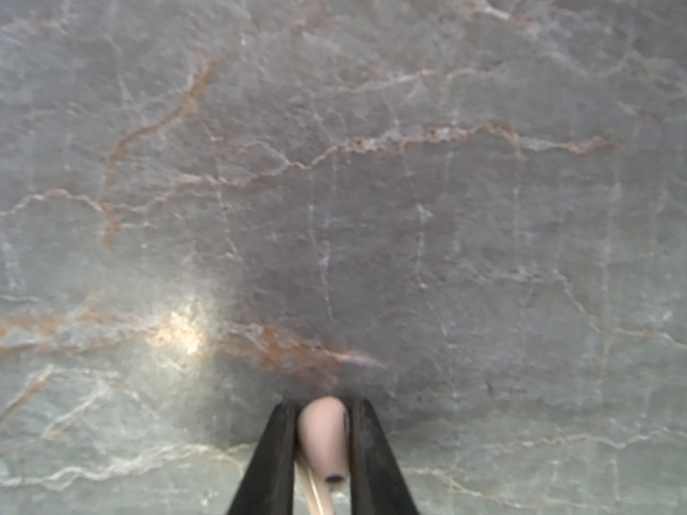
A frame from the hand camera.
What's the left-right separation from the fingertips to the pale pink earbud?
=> Right: 0.2 cm.
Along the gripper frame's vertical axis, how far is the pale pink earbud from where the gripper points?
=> Up: 0.3 cm.
